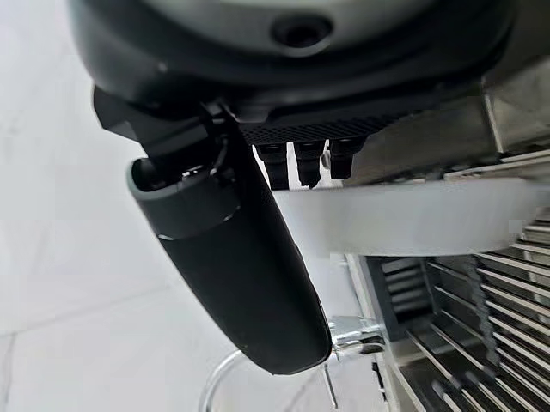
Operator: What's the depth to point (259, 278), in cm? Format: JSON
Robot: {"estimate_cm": 6.7}
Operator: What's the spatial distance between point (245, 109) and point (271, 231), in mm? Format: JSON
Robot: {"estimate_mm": 29}
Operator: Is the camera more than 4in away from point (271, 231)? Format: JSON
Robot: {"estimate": false}
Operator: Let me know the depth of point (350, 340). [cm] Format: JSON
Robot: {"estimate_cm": 37.4}
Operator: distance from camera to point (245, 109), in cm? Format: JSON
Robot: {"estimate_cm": 5.5}
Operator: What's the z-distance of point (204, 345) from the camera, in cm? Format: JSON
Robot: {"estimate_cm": 49.9}
